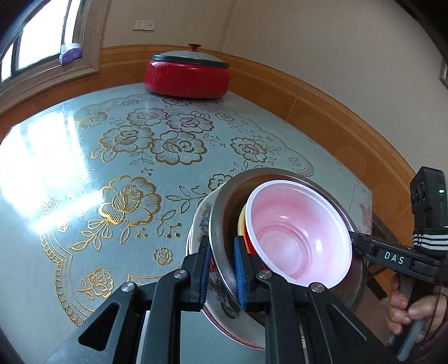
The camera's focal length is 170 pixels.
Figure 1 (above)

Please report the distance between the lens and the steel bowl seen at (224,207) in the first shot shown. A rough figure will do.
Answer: The distance from the camera to the steel bowl seen at (224,207) in the first shot shown comes out to 139 millimetres.
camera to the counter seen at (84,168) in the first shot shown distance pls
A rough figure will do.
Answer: The distance between the lens and the counter seen at (84,168) in the first shot shown is 211 millimetres.
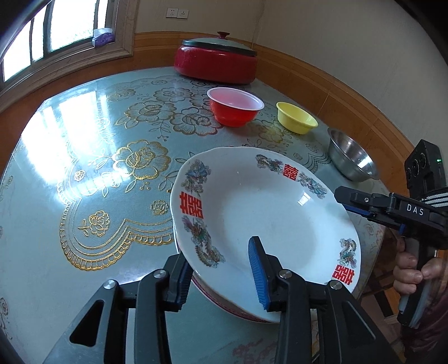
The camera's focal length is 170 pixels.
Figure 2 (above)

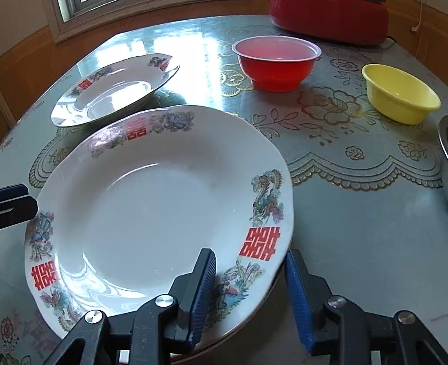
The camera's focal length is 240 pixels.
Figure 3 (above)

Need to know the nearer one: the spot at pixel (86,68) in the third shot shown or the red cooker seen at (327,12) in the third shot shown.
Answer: Out of the spot at pixel (86,68) in the third shot shown and the red cooker seen at (327,12) in the third shot shown, closest to the camera is the red cooker seen at (327,12) in the third shot shown.
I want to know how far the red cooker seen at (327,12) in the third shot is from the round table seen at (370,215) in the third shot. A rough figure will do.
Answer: The red cooker seen at (327,12) in the third shot and the round table seen at (370,215) in the third shot sit about 473 millimetres from each other.
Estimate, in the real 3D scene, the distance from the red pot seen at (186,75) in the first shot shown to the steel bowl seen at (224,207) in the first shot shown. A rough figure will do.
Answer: distance from the red pot seen at (186,75) in the first shot shown to the steel bowl seen at (224,207) in the first shot shown is roughly 491 millimetres
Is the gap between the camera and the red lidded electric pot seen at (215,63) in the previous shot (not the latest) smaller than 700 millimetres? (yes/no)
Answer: yes
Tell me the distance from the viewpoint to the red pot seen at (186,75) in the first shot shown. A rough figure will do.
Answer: Looking through the camera, the red pot seen at (186,75) in the first shot shown is about 431 millimetres away.
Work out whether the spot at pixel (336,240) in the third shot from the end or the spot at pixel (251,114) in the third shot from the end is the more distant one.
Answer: Between the spot at pixel (336,240) in the third shot from the end and the spot at pixel (251,114) in the third shot from the end, the more distant from the lens is the spot at pixel (251,114) in the third shot from the end.
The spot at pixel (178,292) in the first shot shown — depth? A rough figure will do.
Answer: Along the camera's viewing axis, the spot at pixel (178,292) in the first shot shown is 68 millimetres out.
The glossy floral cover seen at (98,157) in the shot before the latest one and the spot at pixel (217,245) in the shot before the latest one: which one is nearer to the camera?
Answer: Of the glossy floral cover seen at (98,157) in the shot before the latest one and the spot at pixel (217,245) in the shot before the latest one, nearest the camera position is the spot at pixel (217,245) in the shot before the latest one.
